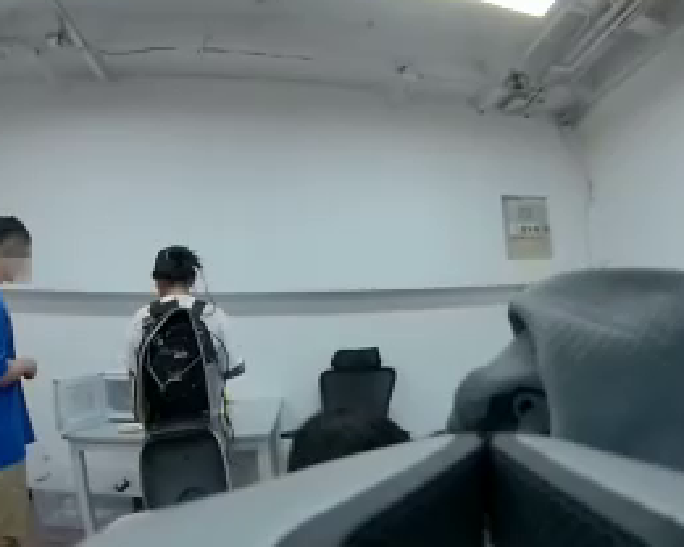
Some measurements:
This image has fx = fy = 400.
**Question:** distance from the garment at (635,369) to pixel (564,135), in feet? Reply in plain English.
**Answer:** Straight line: 12.2 feet.

**Question:** If I'm looking through this camera, how far away is pixel (432,303), in feet? Reply in plain English.
**Answer:** 9.5 feet or so.

**Question:** What depth would a depth sensor at the camera report for pixel (616,69), in feet? Reply in plain English.
**Answer:** The depth is 7.8 feet.

